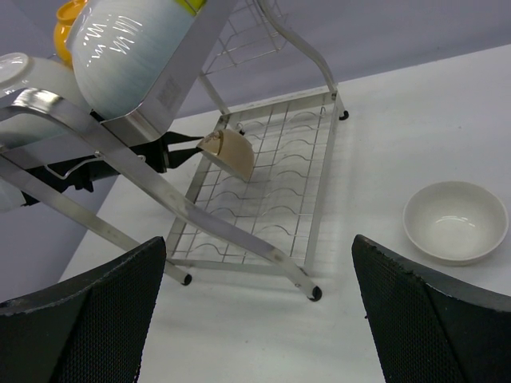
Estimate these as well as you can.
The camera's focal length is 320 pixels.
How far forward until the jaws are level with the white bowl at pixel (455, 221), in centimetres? 17.1
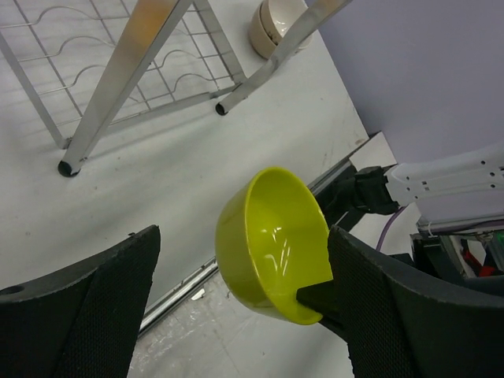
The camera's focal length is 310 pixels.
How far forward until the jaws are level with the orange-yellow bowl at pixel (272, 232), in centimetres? 7.8
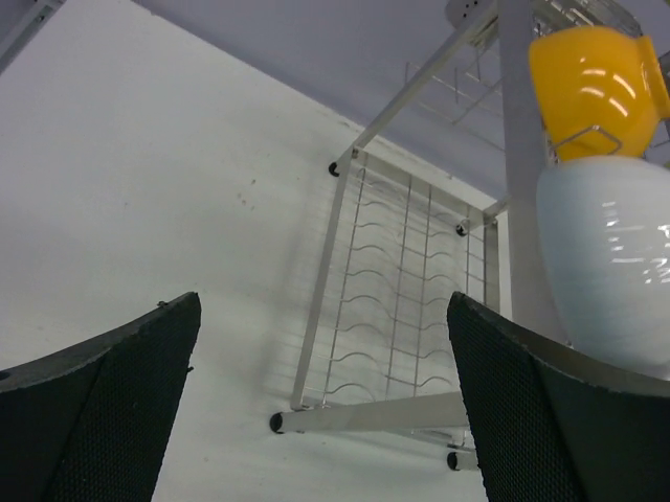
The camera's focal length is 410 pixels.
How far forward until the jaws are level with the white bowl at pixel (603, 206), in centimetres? 5.3
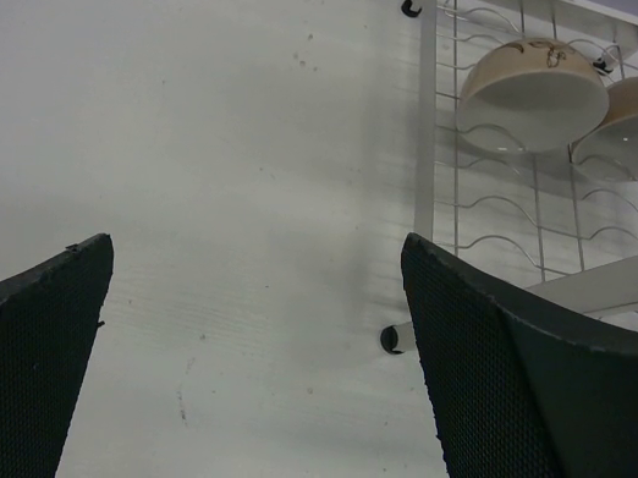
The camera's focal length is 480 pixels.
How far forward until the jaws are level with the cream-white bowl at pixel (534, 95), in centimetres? 23.4
